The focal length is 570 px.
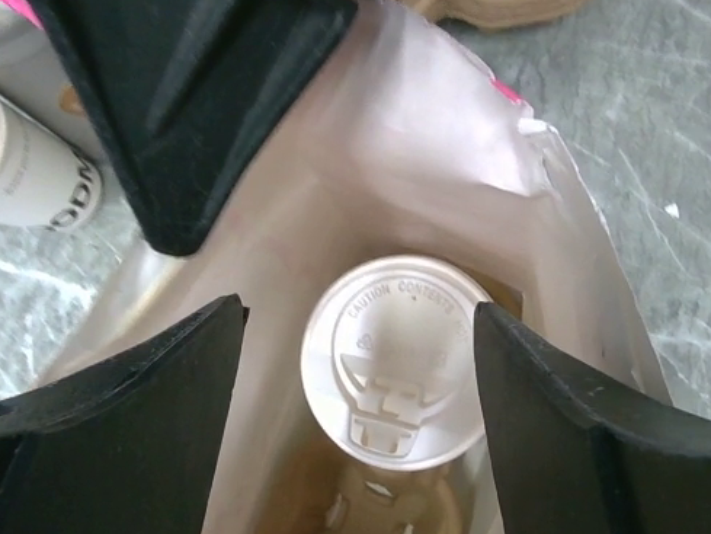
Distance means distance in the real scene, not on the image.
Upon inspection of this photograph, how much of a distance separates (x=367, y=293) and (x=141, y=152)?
0.381 feet

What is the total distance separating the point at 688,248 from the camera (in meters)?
0.36

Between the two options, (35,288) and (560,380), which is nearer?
(560,380)

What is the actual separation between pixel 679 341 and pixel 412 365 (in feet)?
0.72

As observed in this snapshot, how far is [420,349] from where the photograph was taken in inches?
8.77

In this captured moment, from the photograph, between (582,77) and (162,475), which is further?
(582,77)

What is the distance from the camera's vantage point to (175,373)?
0.344 ft

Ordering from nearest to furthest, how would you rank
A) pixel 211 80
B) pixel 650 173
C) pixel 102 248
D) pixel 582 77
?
1. pixel 211 80
2. pixel 650 173
3. pixel 582 77
4. pixel 102 248

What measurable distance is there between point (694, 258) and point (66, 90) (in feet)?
1.36

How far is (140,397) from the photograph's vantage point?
0.296ft

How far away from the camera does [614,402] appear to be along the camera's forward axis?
0.08m

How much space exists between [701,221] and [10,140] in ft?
1.44

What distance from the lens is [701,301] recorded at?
35.1 cm

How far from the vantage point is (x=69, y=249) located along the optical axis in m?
0.44

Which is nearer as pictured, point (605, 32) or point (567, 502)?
point (567, 502)

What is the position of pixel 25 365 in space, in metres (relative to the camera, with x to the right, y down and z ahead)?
(-0.240, 0.072, 0.423)

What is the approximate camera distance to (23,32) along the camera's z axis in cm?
31.3

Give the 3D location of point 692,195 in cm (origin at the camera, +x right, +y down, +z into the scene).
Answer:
(22.6, -4.8, 36.9)

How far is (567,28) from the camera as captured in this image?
417mm

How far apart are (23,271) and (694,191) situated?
491 mm

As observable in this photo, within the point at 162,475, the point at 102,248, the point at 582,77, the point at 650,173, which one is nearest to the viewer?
the point at 162,475

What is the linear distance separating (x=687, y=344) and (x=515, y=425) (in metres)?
0.30

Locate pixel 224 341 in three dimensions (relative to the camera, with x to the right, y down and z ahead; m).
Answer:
(-0.031, 0.018, 0.138)
